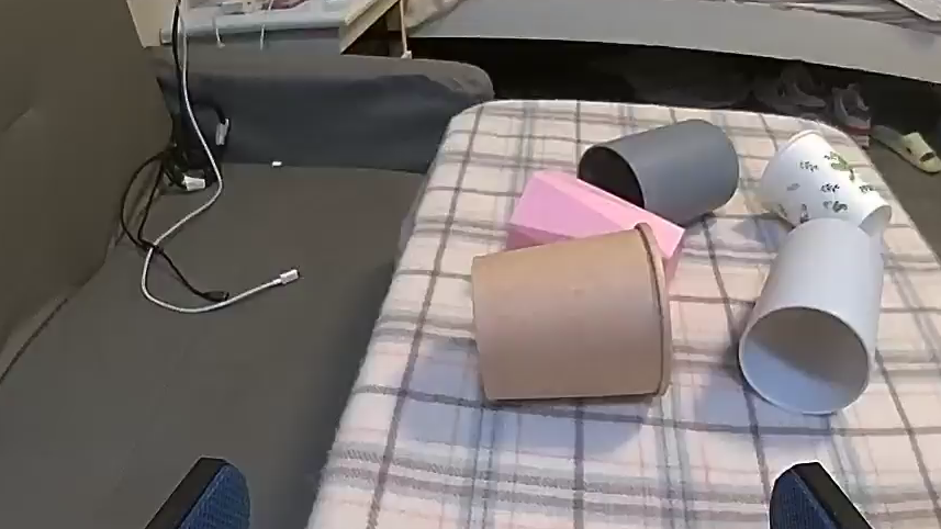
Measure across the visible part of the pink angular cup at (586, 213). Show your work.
Real size ~ 9.1 cm
Opposite edges: (514, 207), (666, 220)
Size in pixels = sqrt((666 - 514)**2 + (220 - 207)**2) = 153 px
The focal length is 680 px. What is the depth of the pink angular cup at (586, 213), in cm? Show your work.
Depth = focal length * real size / size in pixels = 680 * 9.1 / 153 = 40.4 cm
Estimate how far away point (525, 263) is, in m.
0.32
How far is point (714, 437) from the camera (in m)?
0.33
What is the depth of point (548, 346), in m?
0.31
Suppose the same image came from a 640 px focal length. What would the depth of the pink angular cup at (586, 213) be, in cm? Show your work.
Depth = focal length * real size / size in pixels = 640 * 9.1 / 153 = 38.1 cm
